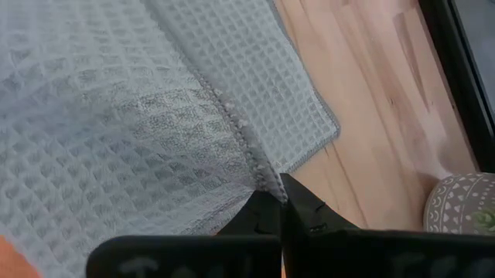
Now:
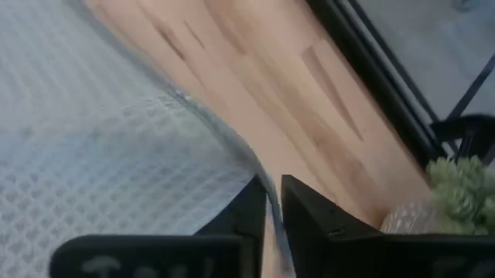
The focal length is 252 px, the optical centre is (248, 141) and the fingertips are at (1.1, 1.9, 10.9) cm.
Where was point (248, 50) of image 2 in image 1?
[352, 2]
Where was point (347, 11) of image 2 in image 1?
out of view
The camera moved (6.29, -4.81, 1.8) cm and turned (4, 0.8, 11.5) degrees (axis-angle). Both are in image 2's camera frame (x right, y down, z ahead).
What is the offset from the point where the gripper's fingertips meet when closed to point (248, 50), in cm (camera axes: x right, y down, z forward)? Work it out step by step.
Same point in image 1: (352, 2)
Lens distortion: small
Without the rotation = (352, 2) rotated by (-4, -0.8, -11.5) degrees = (317, 8)
Disparity in x = 317 - 248 = 69 px
Pixels from centre = 317 - 248 = 69 px
Depth = (focal length * move right - pixels from centre * move ahead) / disparity = (252 * 6.29 - 69 * 1.8) / 69 = (1585.08 - 124.2) / 69 = 1460.88 / 69 = 21.2 cm
Right of the camera = (x - centre x) * depth / focal length = (248 - 248) * 21.2 / 252 = 0.0 cm
Down from the camera = (y - centre y) * depth / focal length = (50 - 141) * 21.2 / 252 = -7.7 cm
From the fingertips = (right, down, depth) - fingertips = (0.0, -7.7, 21.2) - (1.1, 1.9, 10.9) = (-1.1, -9.6, 10.3) cm
Would closing now pinch that exact spot? no
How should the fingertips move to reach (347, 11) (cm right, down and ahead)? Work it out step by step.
Same point in image 1: out of view, so can't triangulate
Depth by eye ~ 24.5 cm
Right of the camera ~ 9.7 cm
Down from the camera ~ -12.8 cm
From the fingertips = (right, down, depth) - fingertips = (9.7, -12.8, 24.5) - (1.1, 1.9, 10.9) = (8.6, -14.7, 13.6) cm
Would closing now pinch that exact spot? no
